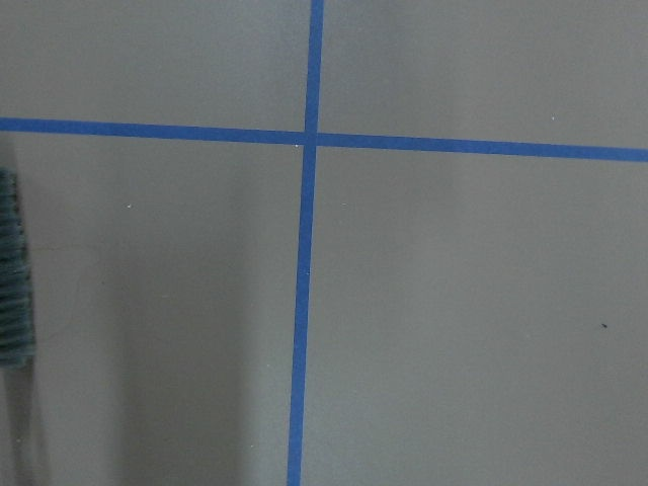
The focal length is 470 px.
Query: Find out if point <53, 131> is farther than 67 centimetres from the camera
Write 1 for yes and 0 for no.
Result: 0
Query: the depth at point <82, 452>? No need to be exact.
Result: 34 centimetres
Query: Depth estimate for point <448, 242>, please. No need to be exact.
Result: 35 centimetres
